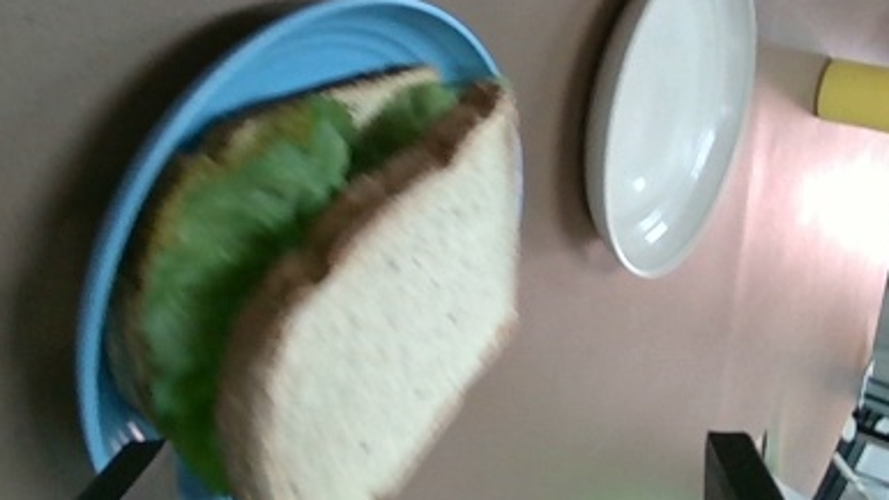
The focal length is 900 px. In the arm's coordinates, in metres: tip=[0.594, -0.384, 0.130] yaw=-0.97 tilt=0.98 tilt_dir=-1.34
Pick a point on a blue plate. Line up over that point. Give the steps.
Blue plate: pixel (335, 40)
Where the gripper would land: (36, 237)
Gap right in the picture: about 0.109 m
Gap up in the picture: about 0.028 m
Picture right, in the arm's axes = (cos(yaw), sin(yaw)) = (cos(-0.97), sin(-0.97)) = (0.565, -0.825)
Picture up, in the arm's axes = (-sin(yaw), cos(yaw)) = (0.825, 0.565)
Move = gap right * picture right + gap up * picture up = 0.109 * (0.565, -0.825) + 0.028 * (0.825, 0.565) = (0.085, -0.074) m
Target = tip + move = (0.594, -0.384) + (0.085, -0.074) = (0.679, -0.458) m
Distance to move = sqrt(0.085^2 + (-0.074)^2) = 0.113 m
Lined up before moving (within 0.02 m)? 0.113 >= 0.02, so no
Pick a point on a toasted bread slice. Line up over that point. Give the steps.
Toasted bread slice: pixel (365, 337)
Where the gripper would land: (36, 237)
Gap right in the picture: about 0.059 m
Gap up in the picture: about -0.043 m
Picture right, in the arm's axes = (cos(yaw), sin(yaw)) = (cos(-0.97), sin(-0.97)) = (0.565, -0.825)
Picture up, in the arm's axes = (-sin(yaw), cos(yaw)) = (0.825, 0.565)
Move = gap right * picture right + gap up * picture up = 0.059 * (0.565, -0.825) + (-0.043) * (0.825, 0.565) = (-0.002, -0.073) m
Target = tip + move = (0.594, -0.384) + (-0.002, -0.073) = (0.592, -0.457) m
Distance to move = sqrt((-0.002)^2 + (-0.073)^2) = 0.073 m
Lined up before moving (within 0.02 m)? 0.073 >= 0.02, so no
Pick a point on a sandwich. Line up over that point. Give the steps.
Sandwich: pixel (314, 302)
Where the gripper would land: (36, 237)
Gap right in the picture: about 0.042 m
Gap up in the picture: about -0.022 m
Picture right, in the arm's axes = (cos(yaw), sin(yaw)) = (cos(-0.97), sin(-0.97)) = (0.565, -0.825)
Picture up, in the arm's axes = (-sin(yaw), cos(yaw)) = (0.825, 0.565)
Move = gap right * picture right + gap up * picture up = 0.042 * (0.565, -0.825) + (-0.022) * (0.825, 0.565) = (0.006, -0.047) m
Target = tip + move = (0.594, -0.384) + (0.006, -0.047) = (0.600, -0.431) m
Distance to move = sqrt(0.006^2 + (-0.047)^2) = 0.047 m
Lined up before moving (within 0.02 m)? 0.047 >= 0.02, so no
